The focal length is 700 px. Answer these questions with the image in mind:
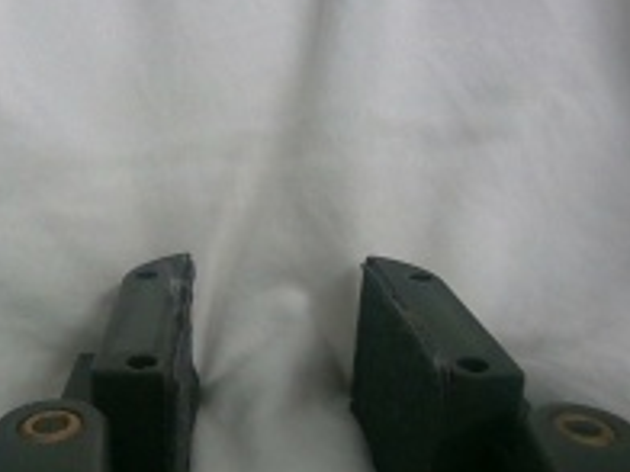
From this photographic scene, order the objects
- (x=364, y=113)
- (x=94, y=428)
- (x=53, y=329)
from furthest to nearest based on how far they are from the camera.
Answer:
(x=364, y=113), (x=53, y=329), (x=94, y=428)

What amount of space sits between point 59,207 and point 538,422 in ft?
0.335

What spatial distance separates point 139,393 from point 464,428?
37 millimetres

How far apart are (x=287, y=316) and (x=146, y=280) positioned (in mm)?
36

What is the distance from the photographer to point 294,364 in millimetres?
124

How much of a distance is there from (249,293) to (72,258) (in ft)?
0.116

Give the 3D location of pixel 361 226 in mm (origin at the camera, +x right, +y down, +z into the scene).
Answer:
(9, -2, 152)

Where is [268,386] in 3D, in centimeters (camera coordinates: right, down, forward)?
(-0.8, 2.6, 11.9)

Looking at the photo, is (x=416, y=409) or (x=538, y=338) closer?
(x=416, y=409)

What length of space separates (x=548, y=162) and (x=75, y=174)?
0.111 meters

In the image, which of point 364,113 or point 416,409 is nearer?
point 416,409

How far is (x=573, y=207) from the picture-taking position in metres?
0.173

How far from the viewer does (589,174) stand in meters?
0.177

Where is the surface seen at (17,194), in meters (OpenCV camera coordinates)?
(-0.061, -0.009, 0.138)

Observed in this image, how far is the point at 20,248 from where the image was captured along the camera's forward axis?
0.428 feet

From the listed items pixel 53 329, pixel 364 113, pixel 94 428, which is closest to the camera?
pixel 94 428

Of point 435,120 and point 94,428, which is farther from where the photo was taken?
point 435,120

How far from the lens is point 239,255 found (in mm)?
140

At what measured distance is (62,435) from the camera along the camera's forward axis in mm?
67

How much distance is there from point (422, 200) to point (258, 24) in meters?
0.061

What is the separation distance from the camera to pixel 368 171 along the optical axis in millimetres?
165

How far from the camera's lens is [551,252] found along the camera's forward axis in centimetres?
16.3

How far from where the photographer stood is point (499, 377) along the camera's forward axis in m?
0.079
